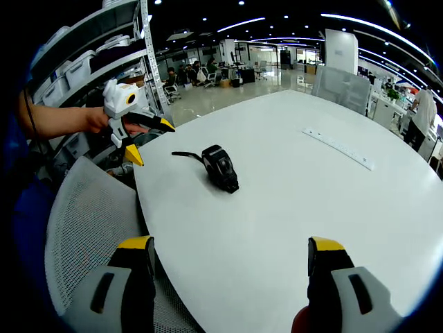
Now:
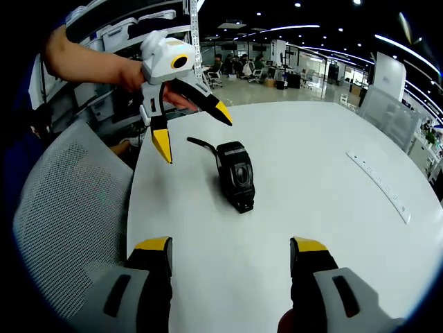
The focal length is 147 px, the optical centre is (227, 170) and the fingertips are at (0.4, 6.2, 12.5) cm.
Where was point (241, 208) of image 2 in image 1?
[230, 189]
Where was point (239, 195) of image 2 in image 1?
[226, 180]
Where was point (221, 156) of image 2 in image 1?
[208, 157]
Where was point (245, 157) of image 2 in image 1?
[224, 153]
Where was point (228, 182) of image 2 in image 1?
[216, 173]
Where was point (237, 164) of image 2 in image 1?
[220, 159]
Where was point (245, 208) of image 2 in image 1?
[234, 188]
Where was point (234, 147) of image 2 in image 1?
[215, 149]
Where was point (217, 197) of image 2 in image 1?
[211, 187]
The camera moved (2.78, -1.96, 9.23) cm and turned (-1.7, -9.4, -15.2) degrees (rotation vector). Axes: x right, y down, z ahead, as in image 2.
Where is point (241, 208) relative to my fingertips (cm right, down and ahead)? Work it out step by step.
Match in image 1: (230, 189)
Lens distortion: small
Without the rotation = (230, 189) rotated by (1.7, 9.4, 15.2) degrees = (249, 188)
Parallax in y = 188 - 208 = -20 px
Pixels from centre = 188 - 170 = 18 px
Depth = (focal length * move down - pixels from centre * move ahead) / parallax = (147 * (-1.96) - 18 * 9.23) / (-20) = (-288.12 - 166.14) / (-20) = -454.26 / (-20) = 22.7 cm
Right of the camera = (x - centre x) * depth / focal length = (241 - 227) * 22.7 / 147 = 2.2 cm
Down from the camera = (y - centre y) * depth / focal length = (208 - 170) * 22.7 / 147 = 5.9 cm
From the fingertips = (right, down, depth) - fingertips = (2.2, 5.9, 22.7) - (0.4, 6.2, 12.5) = (1.8, -0.3, 10.2) cm
Between the fingers? no
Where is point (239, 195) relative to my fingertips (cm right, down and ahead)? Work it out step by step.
Match in image 1: (226, 180)
Lens distortion: small
Without the rotation = (226, 180) rotated by (1.7, 9.4, 15.2) degrees = (248, 178)
Parallax in y = 178 - 195 = -17 px
Pixels from centre = 178 - 170 = 8 px
Depth = (focal length * move down - pixels from centre * move ahead) / parallax = (147 * (-1.96) - 8 * 9.23) / (-17) = (-288.12 - 73.84) / (-17) = -361.96 / (-17) = 21.3 cm
Right of the camera = (x - centre x) * depth / focal length = (239 - 227) * 21.3 / 147 = 1.7 cm
Down from the camera = (y - centre y) * depth / focal length = (195 - 170) * 21.3 / 147 = 3.6 cm
From the fingertips = (right, down, depth) - fingertips = (1.7, 3.6, 21.3) - (0.4, 6.2, 12.5) = (1.3, -2.6, 8.8) cm
Between the fingers? no
